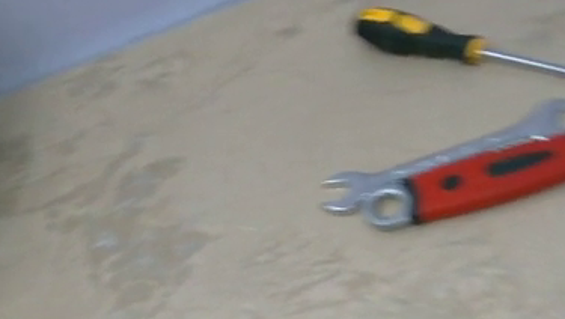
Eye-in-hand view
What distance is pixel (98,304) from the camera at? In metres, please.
That's 0.450m.
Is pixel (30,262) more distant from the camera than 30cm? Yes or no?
yes
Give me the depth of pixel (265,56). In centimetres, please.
Approximately 57.1cm.
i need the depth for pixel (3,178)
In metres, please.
Maybe 0.588m.
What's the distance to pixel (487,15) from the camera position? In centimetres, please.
That's 50.9cm.
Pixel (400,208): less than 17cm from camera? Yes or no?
no
